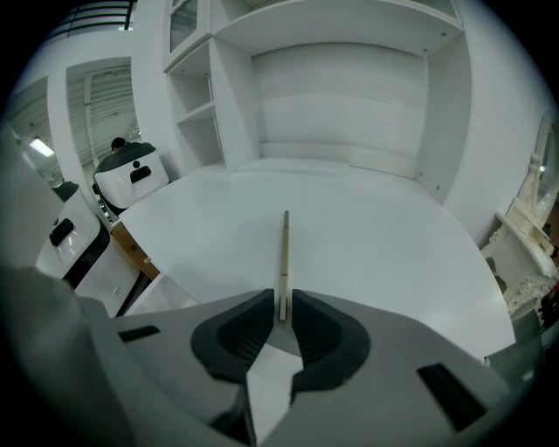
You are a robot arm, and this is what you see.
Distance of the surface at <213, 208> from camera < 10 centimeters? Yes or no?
no
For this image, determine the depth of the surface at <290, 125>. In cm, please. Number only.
48.5
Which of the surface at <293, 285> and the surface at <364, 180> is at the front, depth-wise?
surface at <293, 285>
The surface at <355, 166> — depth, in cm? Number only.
46.1
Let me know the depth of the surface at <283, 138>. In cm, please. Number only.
53.0
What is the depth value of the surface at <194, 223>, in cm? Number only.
20.9
